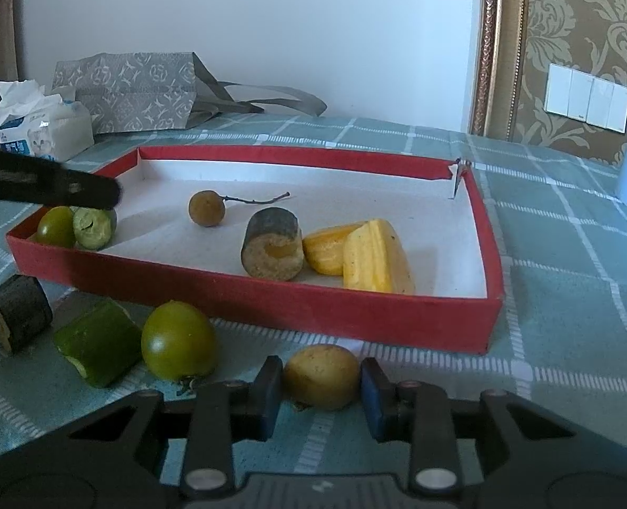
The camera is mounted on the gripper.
Prompt: Please estimate how far pixel (489, 148) lies from pixel (488, 133). Measure in m. Leave out the unit.
Response: 0.137

Prompt: Pixel (159, 184): less than 0.86m from camera? Yes or no?
Response: Yes.

Prompt: How far off is pixel (181, 18) from whoever took this picture (m)? Leave out the unit.
Response: 0.731

Prompt: What's the spatial distance between pixel (39, 107) and pixel (624, 441) (m)? Leave out the unit.
Response: 0.681

